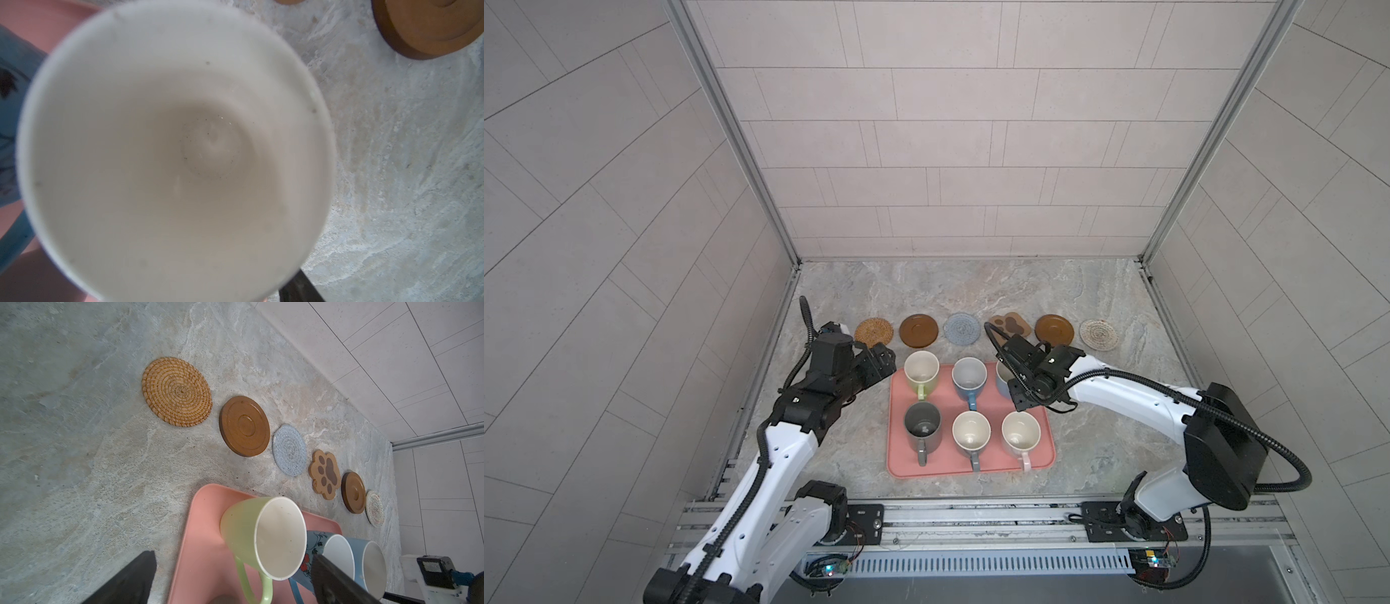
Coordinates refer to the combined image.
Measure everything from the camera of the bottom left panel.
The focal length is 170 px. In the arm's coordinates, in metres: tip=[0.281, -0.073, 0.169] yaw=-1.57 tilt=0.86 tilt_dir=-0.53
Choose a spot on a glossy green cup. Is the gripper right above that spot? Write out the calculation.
Glossy green cup: at (241, 531)
Spot straight below the gripper: (170, 529)
Error right in the picture ≈ 0.064 m
Error up in the picture ≈ 0.000 m
Picture right, in the arm's axes = (cos(yaw), sin(yaw)) = (cos(-1.57), sin(-1.57)) = (0.001, -1.000)
Picture up, in the arm's axes = (-sin(yaw), cos(yaw)) = (1.000, 0.001)
Move = error right × picture right + error up × picture up = 0.064 × (0.001, -1.000) + 0.000 × (1.000, 0.001) = (0.000, -0.064) m
Goal = tip + move = (0.281, -0.073) + (0.000, -0.064) = (0.281, -0.137) m
Length of the move = √(0.000² + (-0.064)²) = 0.064 m
Lined up (within 0.02 m)? 0.064 ≥ 0.02, so no
